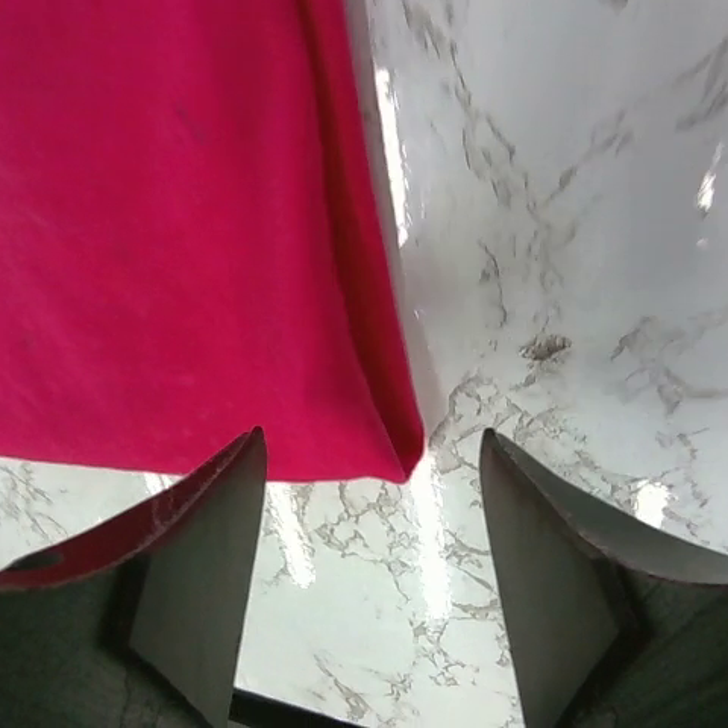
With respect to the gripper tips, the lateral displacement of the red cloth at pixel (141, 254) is 0.069 metres to the left.
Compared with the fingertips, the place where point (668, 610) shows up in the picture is lower.
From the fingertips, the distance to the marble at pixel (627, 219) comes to 0.082 metres.
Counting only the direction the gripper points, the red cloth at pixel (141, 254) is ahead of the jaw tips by 0.061 metres.
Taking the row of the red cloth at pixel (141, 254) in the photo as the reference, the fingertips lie below it.
